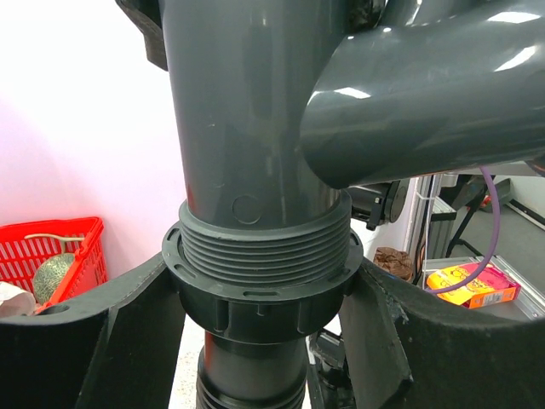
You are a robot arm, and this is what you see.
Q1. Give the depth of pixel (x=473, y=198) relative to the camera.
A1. Roughly 165 cm.

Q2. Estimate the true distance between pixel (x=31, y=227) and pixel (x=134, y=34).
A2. Roughly 47 cm.

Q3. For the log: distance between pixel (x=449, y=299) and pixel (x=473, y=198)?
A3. Roughly 112 cm.

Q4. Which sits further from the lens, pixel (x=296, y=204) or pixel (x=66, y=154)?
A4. Pixel (x=66, y=154).

